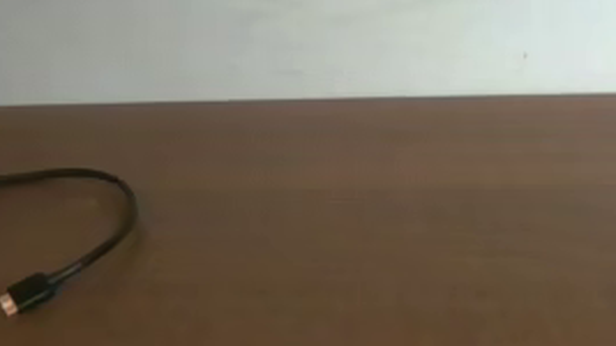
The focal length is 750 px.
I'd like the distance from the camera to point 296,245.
Close to 44.3 cm.
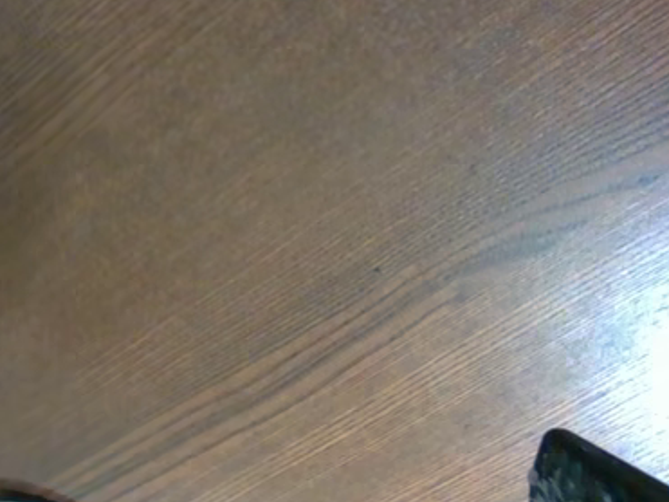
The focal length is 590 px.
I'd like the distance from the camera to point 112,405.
Close to 29.1 cm.
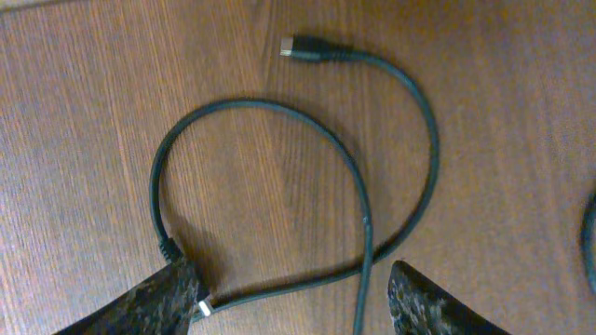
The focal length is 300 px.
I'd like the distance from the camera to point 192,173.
Close to 19.5 cm.
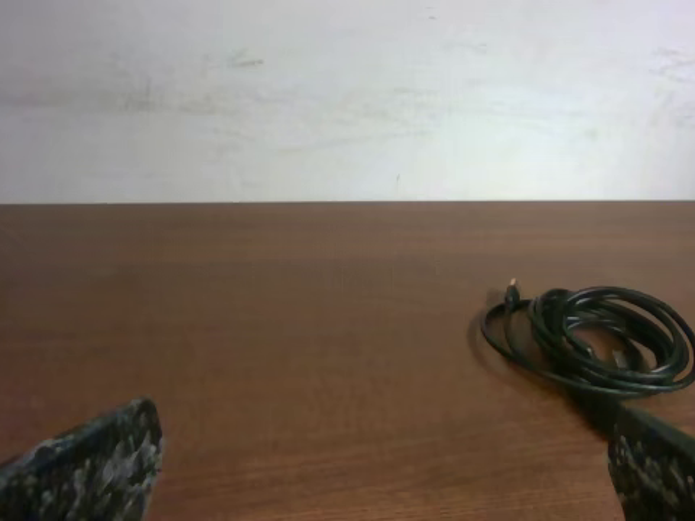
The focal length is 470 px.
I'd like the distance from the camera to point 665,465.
Close to 7.4 cm.
